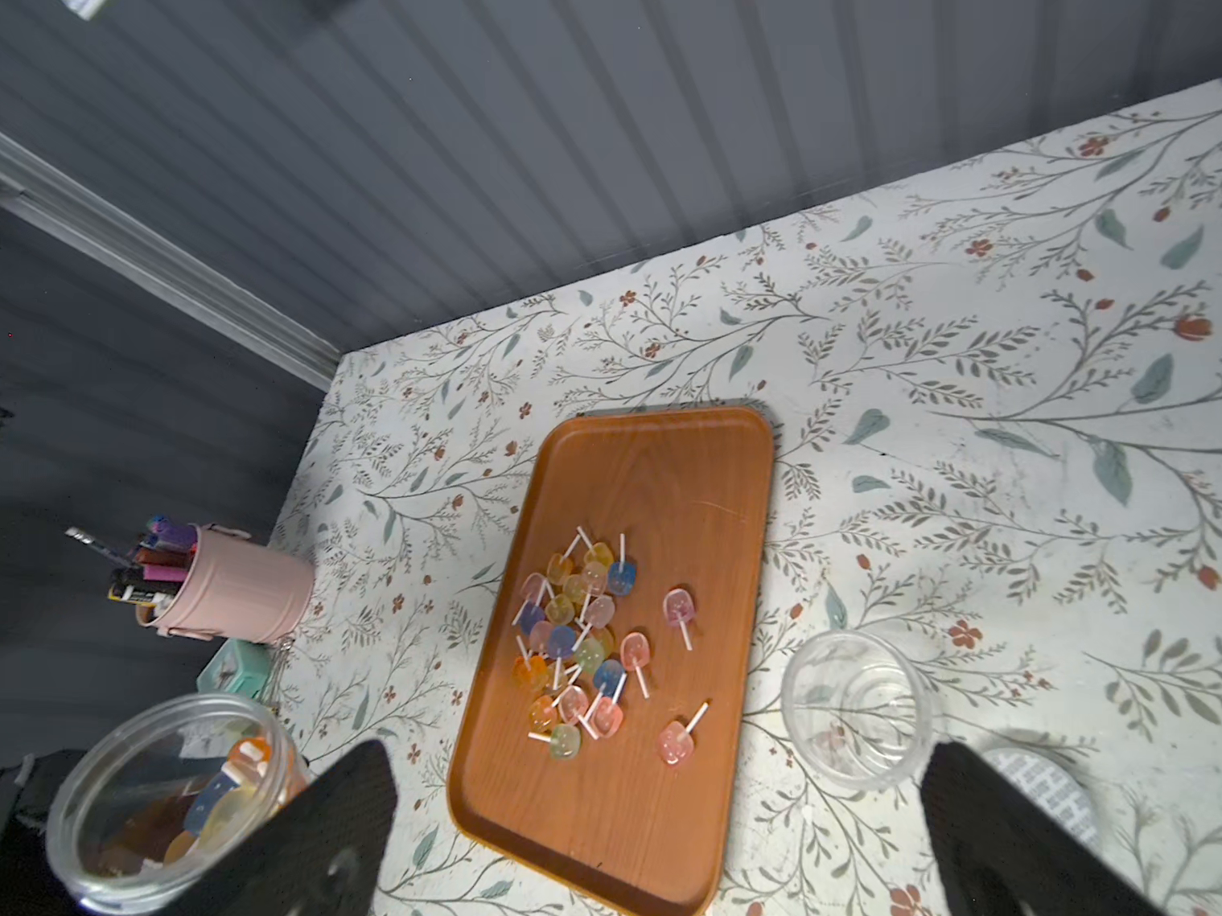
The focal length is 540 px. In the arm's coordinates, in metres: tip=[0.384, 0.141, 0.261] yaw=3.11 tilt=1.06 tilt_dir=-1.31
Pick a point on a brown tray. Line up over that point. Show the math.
Brown tray: pixel (606, 819)
Where the gripper would land: (881, 798)
Error right in the picture ≈ -0.169 m
Error up in the picture ≈ -0.012 m
Picture right, in the arm's axes = (cos(yaw), sin(yaw)) = (cos(3.11), sin(3.11)) = (-1.000, 0.032)
Picture up, in the arm's axes = (-sin(yaw), cos(yaw)) = (-0.032, -1.000)
Move = error right × picture right + error up × picture up = -0.169 × (-1.000, 0.032) + (-0.012) × (-0.032, -1.000) = (0.169, 0.007) m
Target = tip + move = (0.384, 0.141) + (0.169, 0.007) = (0.553, 0.148) m
Distance to move = √(0.169² + 0.007²) = 0.169 m
Lined up before the move (within 0.02 m)? 0.169 ≥ 0.02, so no
